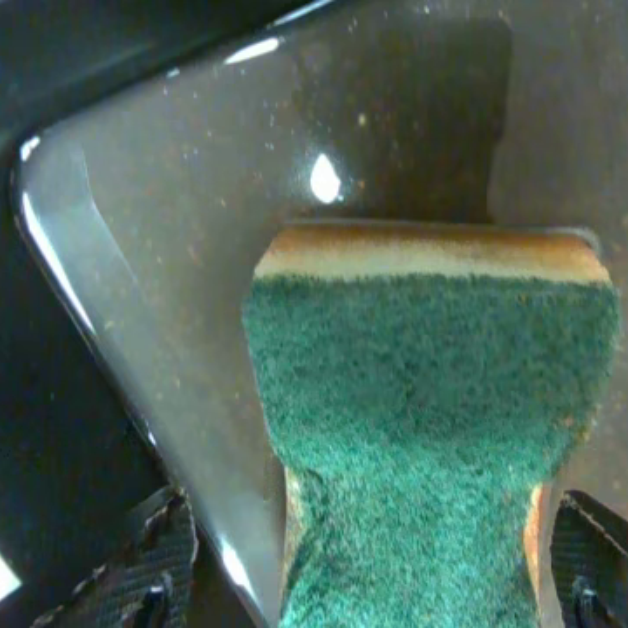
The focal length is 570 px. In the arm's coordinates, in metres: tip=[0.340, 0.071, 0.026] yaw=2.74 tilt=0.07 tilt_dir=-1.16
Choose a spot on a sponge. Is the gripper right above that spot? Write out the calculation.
Sponge: pixel (431, 330)
Where the gripper would land: (369, 513)
Offset right in the image: about 0.008 m
Offset up in the image: about 0.034 m
Image right, in the arm's axes = (cos(yaw), sin(yaw)) = (cos(2.74), sin(2.74)) = (-0.920, 0.391)
Image up, in the arm's axes = (-sin(yaw), cos(yaw)) = (-0.391, -0.920)
Move = offset right * image right + offset up * image up = 0.008 * (-0.920, 0.391) + 0.034 * (-0.391, -0.920) = (-0.021, -0.028) m
New position = tip + move = (0.340, 0.071) + (-0.021, -0.028) = (0.319, 0.043) m
Distance to move = sqrt((-0.021)^2 + (-0.028)^2) = 0.035 m
Lined up (within 0.02 m)? 0.035 >= 0.02, so no
